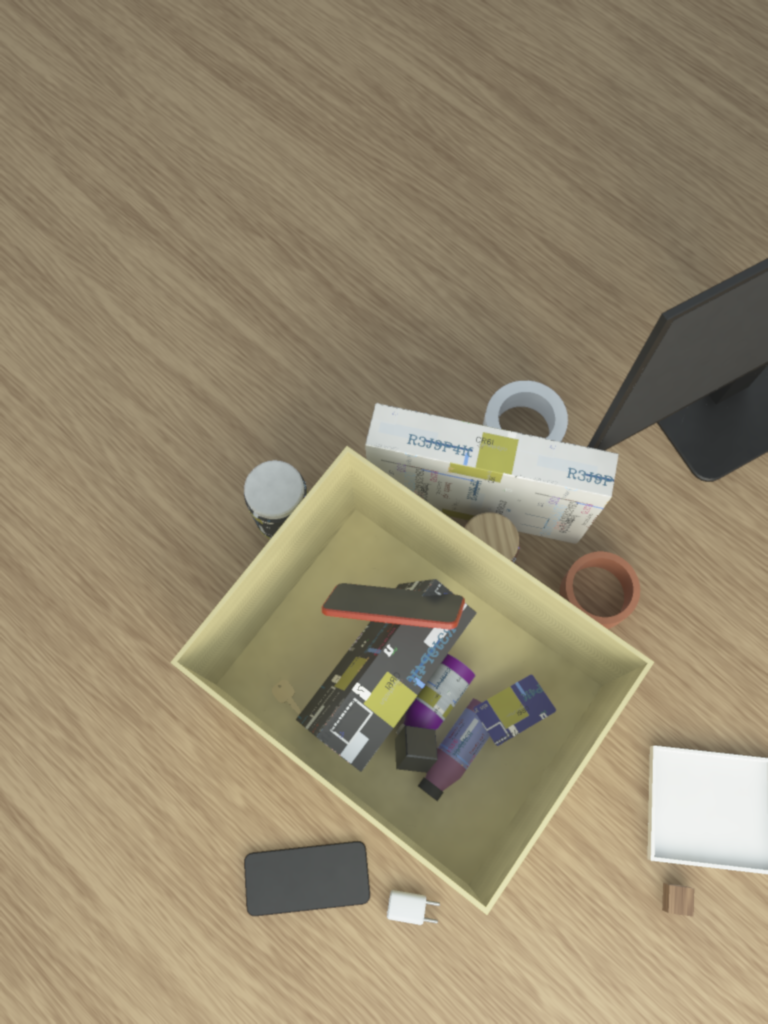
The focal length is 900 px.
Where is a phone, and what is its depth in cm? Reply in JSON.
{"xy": [306, 878], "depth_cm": 106.7}
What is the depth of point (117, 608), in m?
1.174
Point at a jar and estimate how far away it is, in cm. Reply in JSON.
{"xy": [273, 495], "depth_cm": 109.4}
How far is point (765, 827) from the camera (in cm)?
108.3
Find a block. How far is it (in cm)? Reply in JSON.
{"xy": [678, 899], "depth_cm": 103.9}
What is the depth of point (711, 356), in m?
0.943
